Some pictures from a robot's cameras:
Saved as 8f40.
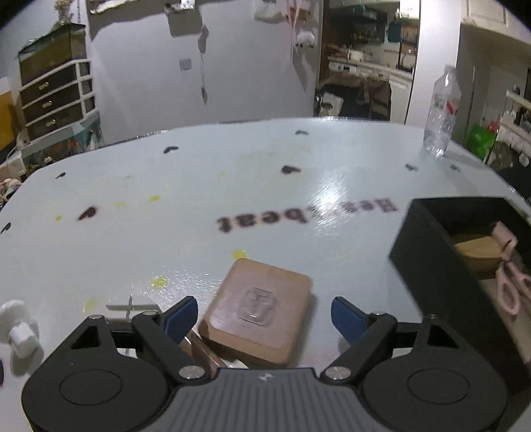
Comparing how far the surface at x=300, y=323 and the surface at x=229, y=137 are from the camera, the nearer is the surface at x=300, y=323.
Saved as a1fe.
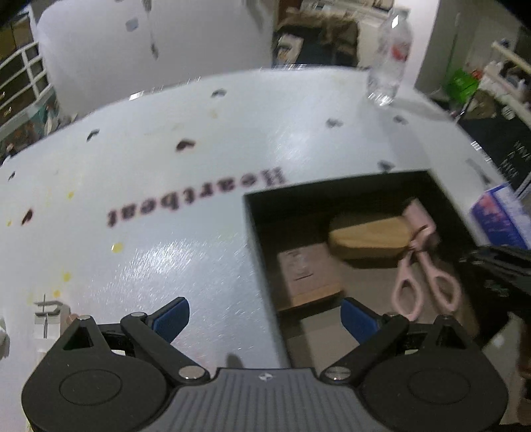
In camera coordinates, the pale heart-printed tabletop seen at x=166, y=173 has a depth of 291 mm.
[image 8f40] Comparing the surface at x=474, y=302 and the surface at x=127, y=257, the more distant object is the surface at x=127, y=257.
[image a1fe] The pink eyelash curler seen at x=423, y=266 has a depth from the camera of 220 mm.
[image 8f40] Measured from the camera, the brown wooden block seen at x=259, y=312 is 163 mm away.
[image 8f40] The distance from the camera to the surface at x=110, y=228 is 246 mm.
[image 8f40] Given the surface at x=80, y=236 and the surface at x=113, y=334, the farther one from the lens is the surface at x=80, y=236.
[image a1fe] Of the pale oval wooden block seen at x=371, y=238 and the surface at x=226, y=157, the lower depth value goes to the pale oval wooden block seen at x=371, y=238.
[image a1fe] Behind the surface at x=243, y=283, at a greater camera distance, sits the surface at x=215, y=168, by 75 mm.
